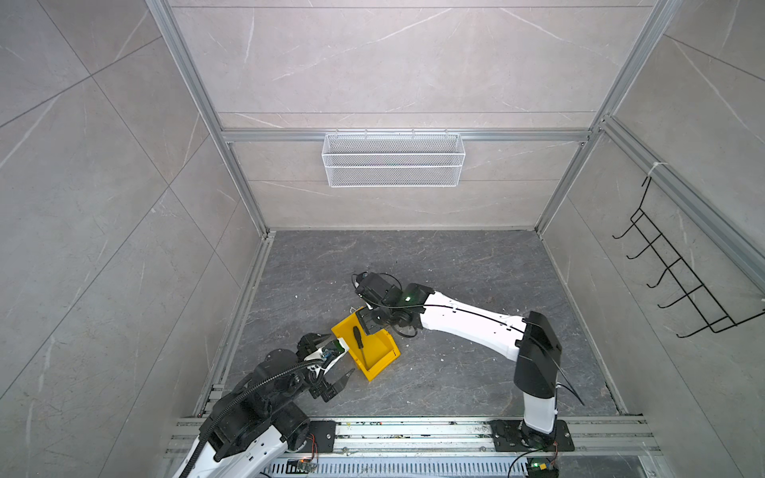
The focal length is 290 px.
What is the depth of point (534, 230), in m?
1.26
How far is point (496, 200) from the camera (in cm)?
116.9
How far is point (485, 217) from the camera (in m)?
1.23
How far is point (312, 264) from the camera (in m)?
1.12
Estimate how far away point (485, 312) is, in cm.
51.9
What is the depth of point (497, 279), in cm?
108.0
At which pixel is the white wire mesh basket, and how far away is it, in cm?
(353, 158), 92.4 cm
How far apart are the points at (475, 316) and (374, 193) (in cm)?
73.5
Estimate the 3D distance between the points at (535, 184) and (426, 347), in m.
0.74
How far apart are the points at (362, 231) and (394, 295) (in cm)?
64.5
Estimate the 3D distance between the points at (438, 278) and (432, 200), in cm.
31.9
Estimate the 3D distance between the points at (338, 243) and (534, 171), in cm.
79.6
